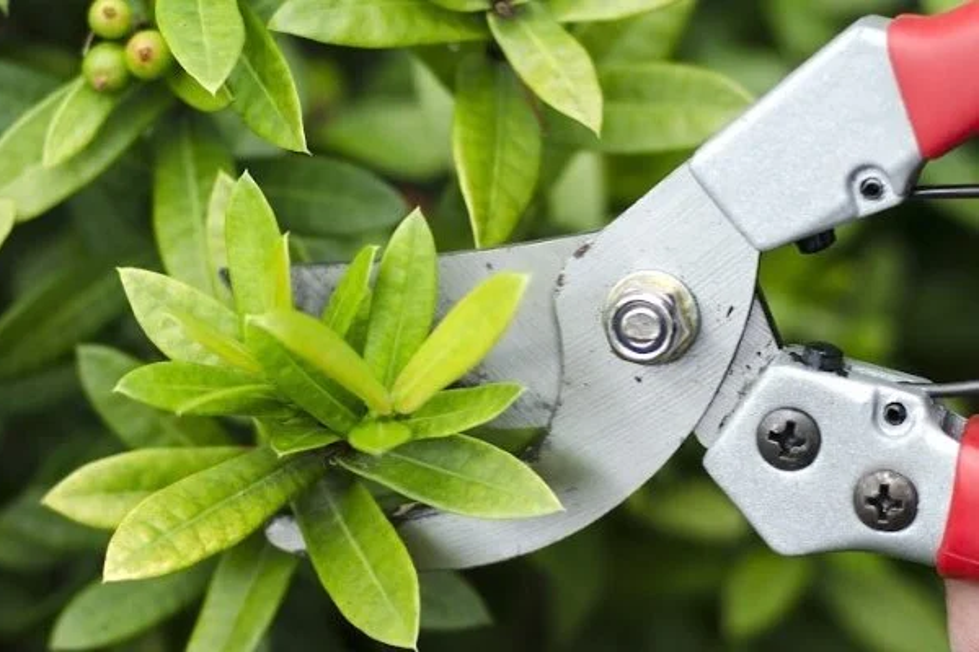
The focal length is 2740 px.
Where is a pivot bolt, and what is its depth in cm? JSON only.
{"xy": [650, 318], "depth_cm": 43.1}
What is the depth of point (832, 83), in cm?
42.1
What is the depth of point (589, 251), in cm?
43.9
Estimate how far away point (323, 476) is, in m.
0.440
